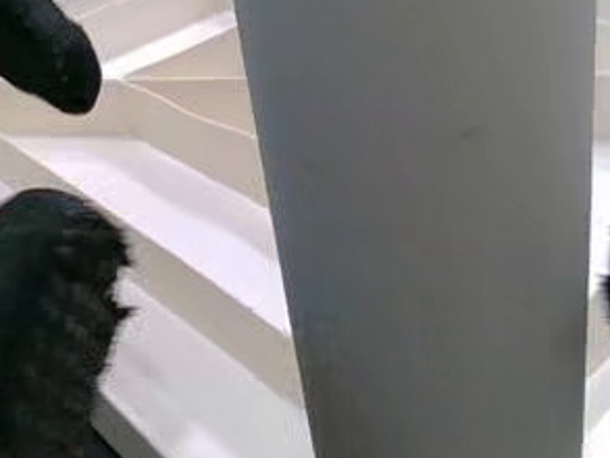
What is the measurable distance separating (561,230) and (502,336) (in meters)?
0.013

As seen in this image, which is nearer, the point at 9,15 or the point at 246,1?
the point at 246,1

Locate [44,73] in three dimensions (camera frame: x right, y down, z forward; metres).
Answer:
(-0.064, -0.039, 0.210)

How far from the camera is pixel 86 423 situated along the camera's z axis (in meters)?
0.080

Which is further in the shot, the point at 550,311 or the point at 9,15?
the point at 9,15

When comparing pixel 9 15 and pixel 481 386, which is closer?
pixel 481 386

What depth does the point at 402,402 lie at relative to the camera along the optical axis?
0.312 ft

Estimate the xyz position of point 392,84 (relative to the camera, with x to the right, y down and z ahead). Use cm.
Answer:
(0.8, -1.3, 7.8)

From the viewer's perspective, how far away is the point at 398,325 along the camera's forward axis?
90 mm

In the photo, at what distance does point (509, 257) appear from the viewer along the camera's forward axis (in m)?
0.088

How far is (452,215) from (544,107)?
0.014 meters

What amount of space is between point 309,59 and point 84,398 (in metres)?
0.038

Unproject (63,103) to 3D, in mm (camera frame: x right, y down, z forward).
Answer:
(-61, -32, 215)

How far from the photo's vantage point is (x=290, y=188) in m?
0.090

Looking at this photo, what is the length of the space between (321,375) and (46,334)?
3.6cm

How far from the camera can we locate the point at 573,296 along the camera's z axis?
0.093 meters

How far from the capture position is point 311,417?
10.7 cm

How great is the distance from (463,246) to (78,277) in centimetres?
3.9

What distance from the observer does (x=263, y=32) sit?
8.3 cm

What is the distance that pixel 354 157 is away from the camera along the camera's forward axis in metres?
0.083
